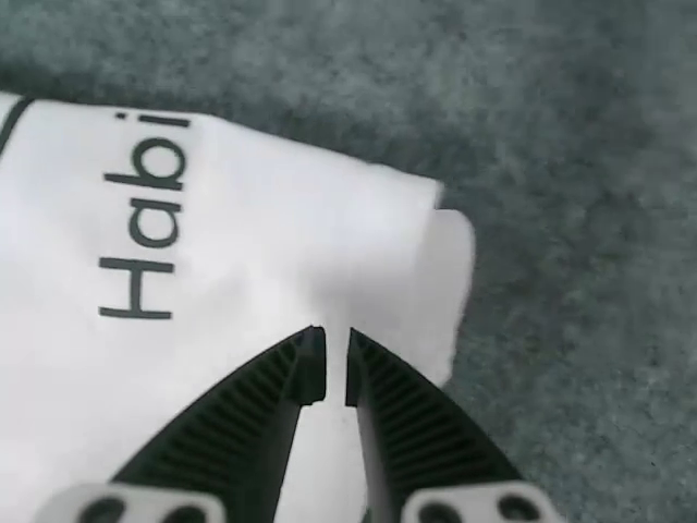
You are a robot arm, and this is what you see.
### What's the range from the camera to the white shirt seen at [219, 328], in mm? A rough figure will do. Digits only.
152

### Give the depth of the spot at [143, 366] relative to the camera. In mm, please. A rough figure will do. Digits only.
158

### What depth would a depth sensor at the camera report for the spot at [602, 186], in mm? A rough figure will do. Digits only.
158

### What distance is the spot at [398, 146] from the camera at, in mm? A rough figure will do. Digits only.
147

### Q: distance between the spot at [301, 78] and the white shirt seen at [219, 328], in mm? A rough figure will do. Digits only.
78

